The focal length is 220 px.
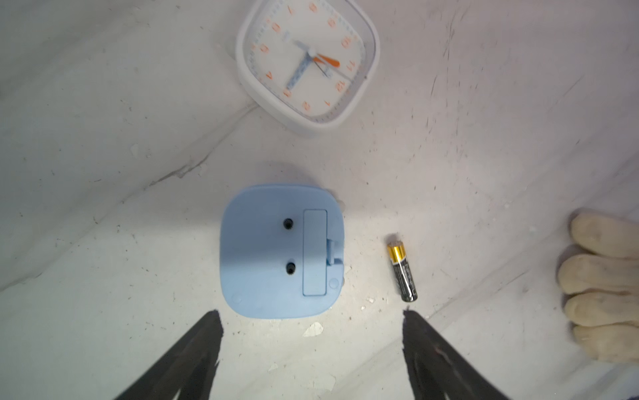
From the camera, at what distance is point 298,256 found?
16.1 centimetres

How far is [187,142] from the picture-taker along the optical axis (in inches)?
7.37

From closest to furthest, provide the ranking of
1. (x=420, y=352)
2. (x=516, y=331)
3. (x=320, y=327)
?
(x=420, y=352) → (x=320, y=327) → (x=516, y=331)

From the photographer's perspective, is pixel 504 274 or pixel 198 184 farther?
pixel 504 274

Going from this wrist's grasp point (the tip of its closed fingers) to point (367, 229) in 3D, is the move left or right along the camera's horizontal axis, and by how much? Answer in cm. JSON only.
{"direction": "right", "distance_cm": 4.8}

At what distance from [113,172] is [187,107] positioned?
0.077 metres

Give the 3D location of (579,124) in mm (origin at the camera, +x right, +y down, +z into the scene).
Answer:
(271, -70, 228)

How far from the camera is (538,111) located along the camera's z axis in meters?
0.223

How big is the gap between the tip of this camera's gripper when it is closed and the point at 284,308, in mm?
73

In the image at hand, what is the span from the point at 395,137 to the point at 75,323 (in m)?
0.306

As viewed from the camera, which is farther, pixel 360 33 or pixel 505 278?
pixel 505 278

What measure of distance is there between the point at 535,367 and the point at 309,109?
323 millimetres

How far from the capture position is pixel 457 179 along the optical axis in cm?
21.4

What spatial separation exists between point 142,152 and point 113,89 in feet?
0.169

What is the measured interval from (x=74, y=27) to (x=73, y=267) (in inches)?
7.05

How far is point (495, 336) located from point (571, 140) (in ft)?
0.657

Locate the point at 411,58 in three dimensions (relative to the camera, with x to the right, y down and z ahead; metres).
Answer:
(0.090, -0.120, 0.208)

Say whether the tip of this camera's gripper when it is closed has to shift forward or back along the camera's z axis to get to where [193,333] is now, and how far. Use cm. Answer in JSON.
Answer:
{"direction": "back", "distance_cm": 2.0}

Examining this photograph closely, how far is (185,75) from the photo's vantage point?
186 millimetres

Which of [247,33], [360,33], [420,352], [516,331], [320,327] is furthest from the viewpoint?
[516,331]

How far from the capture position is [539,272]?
22.5cm

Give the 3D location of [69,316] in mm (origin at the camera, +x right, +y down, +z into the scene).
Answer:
(-197, 89, 179)

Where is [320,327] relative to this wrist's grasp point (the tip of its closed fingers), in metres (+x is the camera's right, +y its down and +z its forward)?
(0.005, 0.059, 0.106)

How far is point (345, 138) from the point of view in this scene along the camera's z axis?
20.2cm

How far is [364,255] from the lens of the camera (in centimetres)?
20.5

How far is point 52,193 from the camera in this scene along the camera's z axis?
0.581 feet

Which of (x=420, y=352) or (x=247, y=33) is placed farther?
(x=247, y=33)
